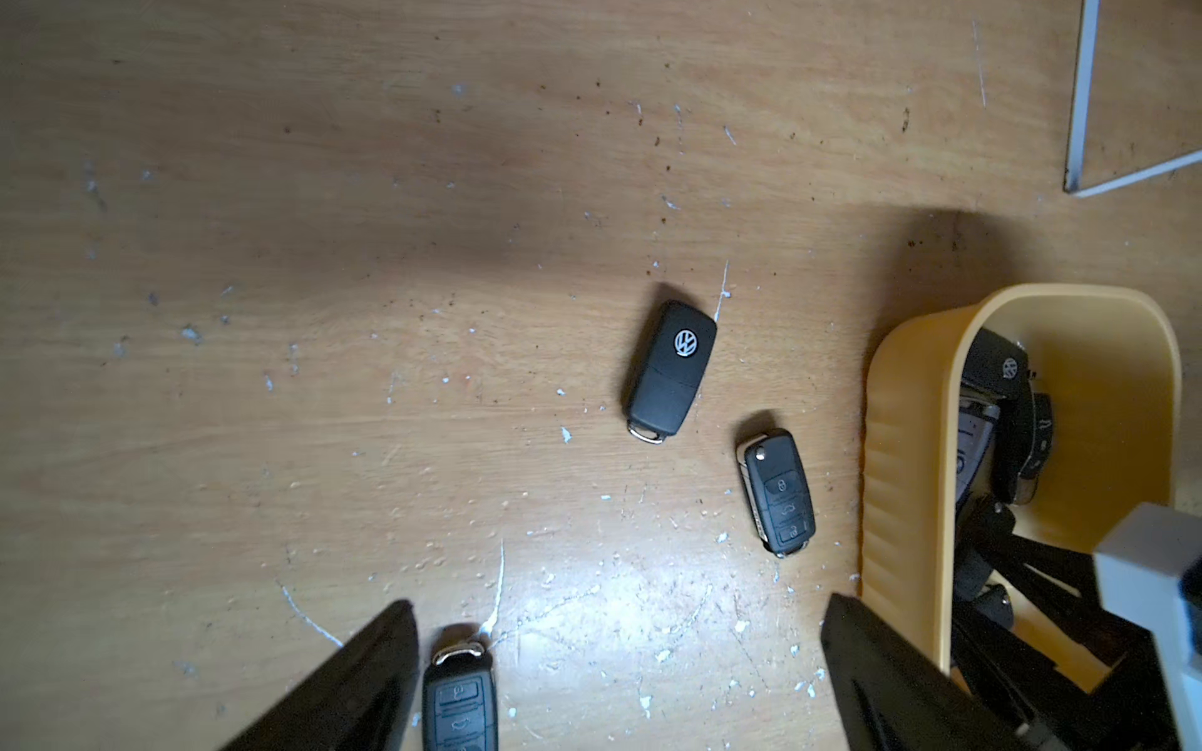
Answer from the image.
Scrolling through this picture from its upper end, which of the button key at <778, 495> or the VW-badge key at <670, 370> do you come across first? The VW-badge key.
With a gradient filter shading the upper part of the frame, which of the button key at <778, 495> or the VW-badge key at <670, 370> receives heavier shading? The VW-badge key.
